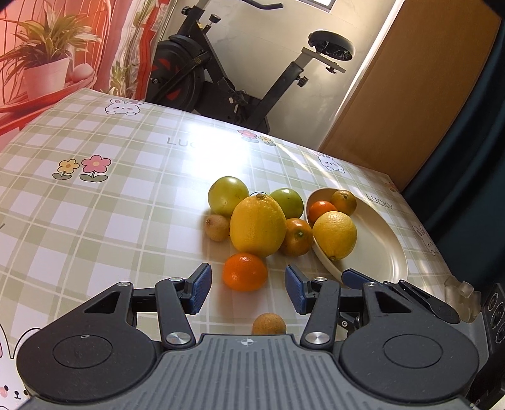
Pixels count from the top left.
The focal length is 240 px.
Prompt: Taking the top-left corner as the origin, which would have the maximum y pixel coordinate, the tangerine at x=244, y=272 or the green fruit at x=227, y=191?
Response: the tangerine

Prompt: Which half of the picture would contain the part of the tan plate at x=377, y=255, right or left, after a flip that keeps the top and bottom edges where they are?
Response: left

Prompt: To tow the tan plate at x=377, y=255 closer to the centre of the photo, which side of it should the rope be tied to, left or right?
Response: left

